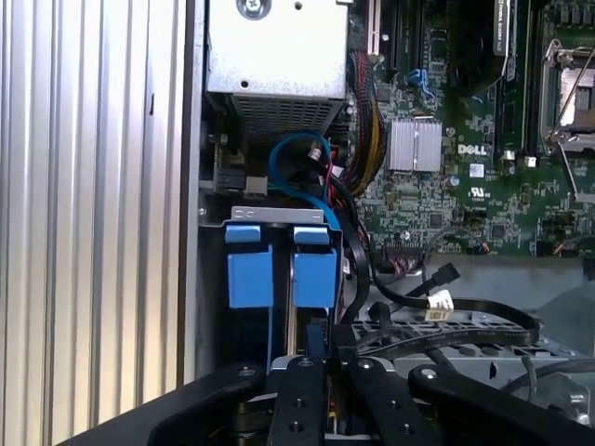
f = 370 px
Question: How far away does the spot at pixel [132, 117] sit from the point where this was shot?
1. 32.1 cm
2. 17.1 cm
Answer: 1

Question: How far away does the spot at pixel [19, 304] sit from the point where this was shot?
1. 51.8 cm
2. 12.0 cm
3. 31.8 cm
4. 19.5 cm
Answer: 3

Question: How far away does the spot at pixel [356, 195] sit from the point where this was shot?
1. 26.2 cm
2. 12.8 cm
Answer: 1

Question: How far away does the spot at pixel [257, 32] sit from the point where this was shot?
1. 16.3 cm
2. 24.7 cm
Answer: 1

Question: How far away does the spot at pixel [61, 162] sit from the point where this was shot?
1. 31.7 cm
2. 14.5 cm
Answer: 1

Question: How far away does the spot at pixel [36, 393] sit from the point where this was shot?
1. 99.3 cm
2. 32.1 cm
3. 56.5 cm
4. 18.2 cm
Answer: 2

